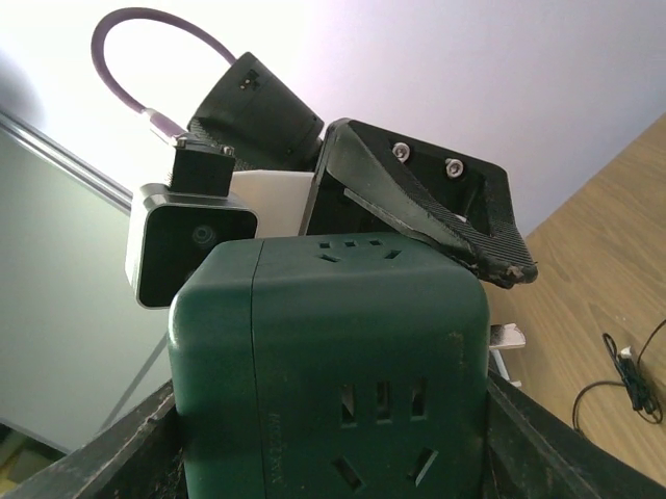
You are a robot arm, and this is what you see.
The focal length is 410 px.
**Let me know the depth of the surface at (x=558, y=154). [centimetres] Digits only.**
65.5

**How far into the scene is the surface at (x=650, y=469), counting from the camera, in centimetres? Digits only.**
33.5

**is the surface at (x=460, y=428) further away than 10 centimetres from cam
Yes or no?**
no

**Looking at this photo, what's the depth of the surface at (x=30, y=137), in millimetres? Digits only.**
709

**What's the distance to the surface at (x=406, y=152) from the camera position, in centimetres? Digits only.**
14.0

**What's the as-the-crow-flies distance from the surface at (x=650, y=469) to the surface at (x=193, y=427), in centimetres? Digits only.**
41.7

